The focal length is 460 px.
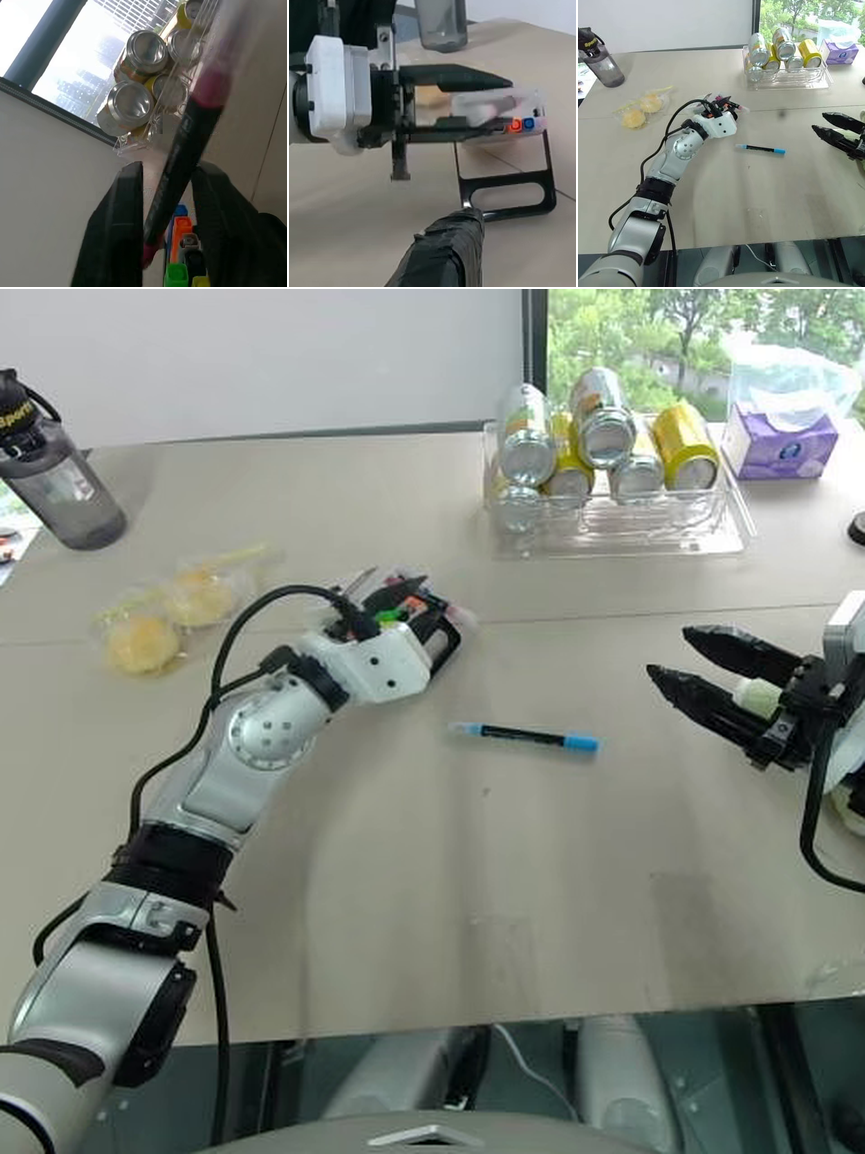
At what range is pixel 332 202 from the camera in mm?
428

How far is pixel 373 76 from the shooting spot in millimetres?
316

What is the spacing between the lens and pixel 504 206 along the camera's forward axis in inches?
15.12

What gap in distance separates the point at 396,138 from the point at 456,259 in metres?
0.26

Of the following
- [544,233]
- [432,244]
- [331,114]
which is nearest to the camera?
[432,244]

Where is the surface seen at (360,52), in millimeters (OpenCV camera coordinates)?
(-41, -53, 287)

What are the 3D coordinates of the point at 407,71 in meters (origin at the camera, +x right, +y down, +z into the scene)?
(-0.015, -0.049, 0.328)

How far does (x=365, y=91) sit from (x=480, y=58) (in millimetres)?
485

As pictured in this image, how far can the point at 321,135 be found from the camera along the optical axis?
0.28 meters

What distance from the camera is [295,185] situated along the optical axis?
1.514ft

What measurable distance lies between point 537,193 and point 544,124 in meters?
0.06

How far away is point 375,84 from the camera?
1.038ft

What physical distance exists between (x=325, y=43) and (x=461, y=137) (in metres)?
0.13

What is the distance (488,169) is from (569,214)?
10.5 cm

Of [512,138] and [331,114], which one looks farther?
[512,138]

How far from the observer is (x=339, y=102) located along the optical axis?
26.9cm

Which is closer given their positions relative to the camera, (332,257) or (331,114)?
(331,114)

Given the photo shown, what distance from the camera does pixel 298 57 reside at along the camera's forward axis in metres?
0.33

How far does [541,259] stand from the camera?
1.059 feet

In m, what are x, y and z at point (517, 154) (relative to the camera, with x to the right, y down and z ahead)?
(0.088, 0.011, 0.462)

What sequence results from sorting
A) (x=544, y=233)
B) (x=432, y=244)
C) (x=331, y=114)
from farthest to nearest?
(x=544, y=233), (x=331, y=114), (x=432, y=244)

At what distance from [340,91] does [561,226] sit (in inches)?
7.82
